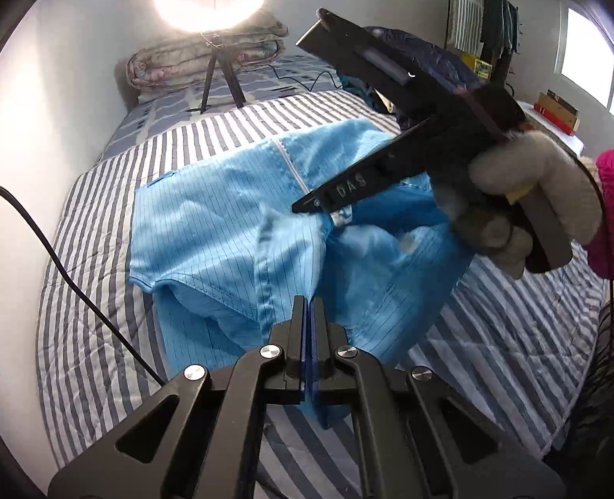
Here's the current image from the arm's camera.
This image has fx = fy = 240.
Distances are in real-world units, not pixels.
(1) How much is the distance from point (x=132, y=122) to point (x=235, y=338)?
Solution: 872 millimetres
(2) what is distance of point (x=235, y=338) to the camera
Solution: 143 millimetres
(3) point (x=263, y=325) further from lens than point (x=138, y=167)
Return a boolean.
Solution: False
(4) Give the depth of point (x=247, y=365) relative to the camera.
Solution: 67 millimetres
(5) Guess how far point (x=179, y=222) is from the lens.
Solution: 191 millimetres
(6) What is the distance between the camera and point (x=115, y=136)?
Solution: 531 millimetres
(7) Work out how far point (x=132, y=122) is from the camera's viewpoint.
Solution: 590 millimetres
